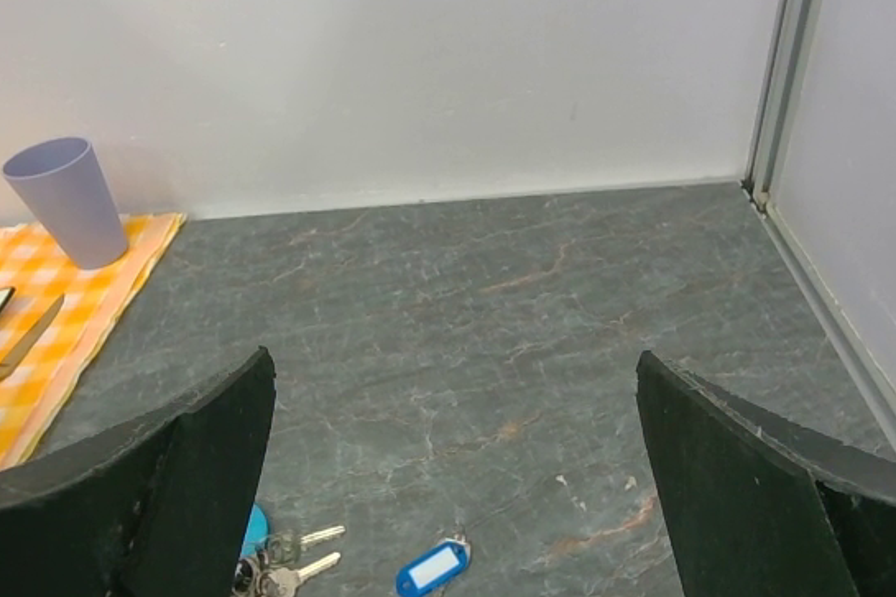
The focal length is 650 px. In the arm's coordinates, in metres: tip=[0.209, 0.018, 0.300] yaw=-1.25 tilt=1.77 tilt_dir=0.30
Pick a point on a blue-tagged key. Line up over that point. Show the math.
Blue-tagged key: pixel (444, 561)
Where the gripper would land: below the image
Error right in the image ~ -0.040 m
Error up in the image ~ 0.107 m
Image right, in the arm's axes = (cos(yaw), sin(yaw)) = (cos(-1.25), sin(-1.25)) = (0.315, -0.949)
Image up, in the arm's axes = (-sin(yaw), cos(yaw)) = (0.949, 0.315)
Move = error right * image right + error up * image up = -0.040 * (0.315, -0.949) + 0.107 * (0.949, 0.315) = (0.089, 0.072) m
New position = tip + move = (0.209, 0.018) + (0.089, 0.072) = (0.298, 0.090) m
Length of the move = sqrt(0.089**2 + 0.072**2) = 0.114 m
Lined up before moving (within 0.02 m)? 0.114 >= 0.02, so no
